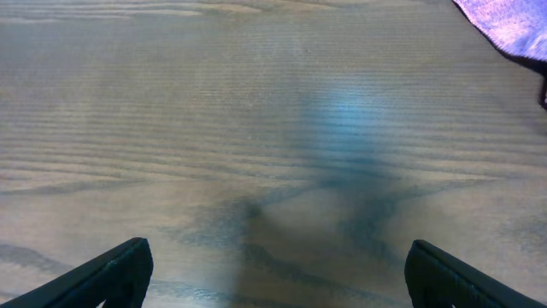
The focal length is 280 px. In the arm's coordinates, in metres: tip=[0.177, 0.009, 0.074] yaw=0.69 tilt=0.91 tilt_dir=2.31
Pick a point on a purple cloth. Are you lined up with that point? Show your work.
Purple cloth: at (509, 20)
Spot straight below the gripper: (282, 269)
Offset right in the picture ~ 0.201 m
Offset up in the picture ~ 0.203 m
Picture right, in the arm's axes = (cos(yaw), sin(yaw)) = (cos(0.69), sin(0.69)) = (0.771, 0.637)
Picture up, in the arm's axes = (-sin(yaw), cos(yaw)) = (-0.637, 0.771)
Move = offset right * picture right + offset up * picture up = 0.201 * (0.771, 0.637) + 0.203 * (-0.637, 0.771) = (0.026, 0.285) m
New position = tip + move = (0.177, 0.009) + (0.026, 0.285) = (0.203, 0.294) m
Length of the move = sqrt(0.026**2 + 0.285**2) = 0.286 m
Lined up (within 0.02 m)? 0.286 >= 0.02, so no
